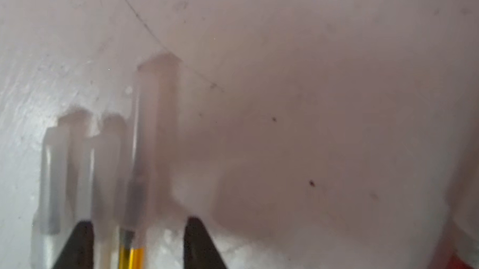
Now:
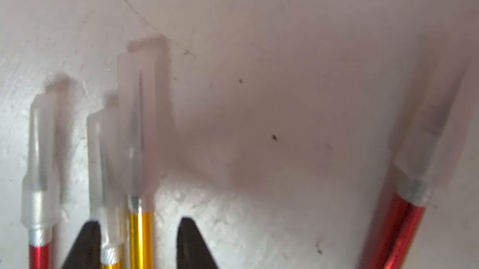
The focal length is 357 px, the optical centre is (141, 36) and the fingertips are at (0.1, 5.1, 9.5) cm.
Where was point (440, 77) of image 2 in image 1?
out of view
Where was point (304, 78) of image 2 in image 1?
[348, 118]
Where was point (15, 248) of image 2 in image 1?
out of view
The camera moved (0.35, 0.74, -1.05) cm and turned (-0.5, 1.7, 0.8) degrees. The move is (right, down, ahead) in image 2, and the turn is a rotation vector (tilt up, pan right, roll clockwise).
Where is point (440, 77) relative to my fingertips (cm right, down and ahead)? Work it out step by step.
Same point in image 1: out of view, so can't triangulate
Depth by eye: about 10.3 cm
Right of the camera = (x - centre x) * depth / focal length = (440 - 141) * 10.3 / 357 = 8.6 cm
Down from the camera = (y - centre y) * depth / focal length = (77 - 36) * 10.3 / 357 = 1.2 cm
Offset = (right, down, depth) - fingertips = (8.6, 1.2, 10.3) - (0.1, 5.1, 9.5) = (8.5, -3.9, 0.8) cm
If I closed now, would that point be between the fingertips? no
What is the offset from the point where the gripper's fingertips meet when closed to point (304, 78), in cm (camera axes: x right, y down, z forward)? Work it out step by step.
Same point in image 1: (348, 118)
Lens distortion: small
With the camera's turn undone = (348, 118) rotated by (0.5, -1.7, -0.8) degrees = (335, 111)
Parallax in y = 111 - 78 = 33 px
Pixels from centre = 111 - 36 = 75 px
Depth = (focal length * move down - pixels from centre * move ahead) / parallax = (357 * 0.74 - 75 * (-1.05)) / 33 = (264.18 - (-78.75)) / 33 = 342.93 / 33 = 10.4 cm
Right of the camera = (x - centre x) * depth / focal length = (304 - 141) * 10.4 / 357 = 4.7 cm
Down from the camera = (y - centre y) * depth / focal length = (78 - 36) * 10.4 / 357 = 1.2 cm
Offset = (right, down, depth) - fingertips = (4.7, 1.2, 10.4) - (0.1, 5.1, 9.5) = (4.6, -3.9, 0.9) cm
If I closed now, would that point be between the fingertips? no
